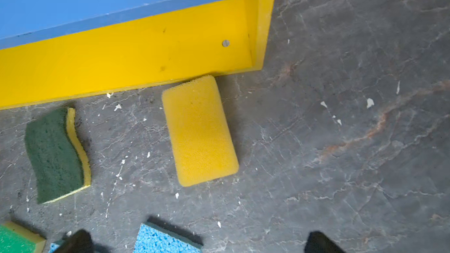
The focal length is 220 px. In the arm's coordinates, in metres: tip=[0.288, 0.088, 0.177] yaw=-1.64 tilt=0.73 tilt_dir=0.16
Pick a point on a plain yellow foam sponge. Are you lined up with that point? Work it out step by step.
Plain yellow foam sponge: at (206, 159)
Where the gripper would land, going straight down: (233, 198)
Error right in the picture ~ -0.028 m
Error up in the picture ~ 0.041 m
Picture right, in the arm's axes = (cos(yaw), sin(yaw)) = (cos(-1.64), sin(-1.64)) = (-0.069, -0.998)
Picture up, in the arm's axes = (-sin(yaw), cos(yaw)) = (0.998, -0.069)
Move = error right * picture right + error up * picture up = -0.028 * (-0.069, -0.998) + 0.041 * (0.998, -0.069) = (0.043, 0.025) m
Goal = tip + move = (0.288, 0.088) + (0.043, 0.025) = (0.331, 0.113) m
Distance to move = sqrt(0.043**2 + 0.025**2) = 0.050 m
Lined up (within 0.02 m)? 0.050 >= 0.02, so no
